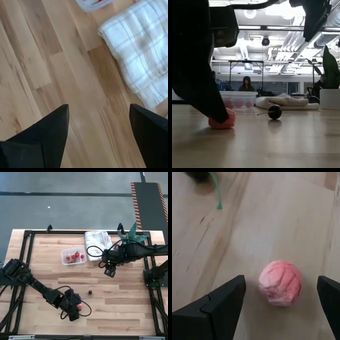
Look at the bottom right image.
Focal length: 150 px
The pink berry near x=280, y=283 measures 26 millimetres across.
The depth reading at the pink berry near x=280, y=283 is 88 millimetres.
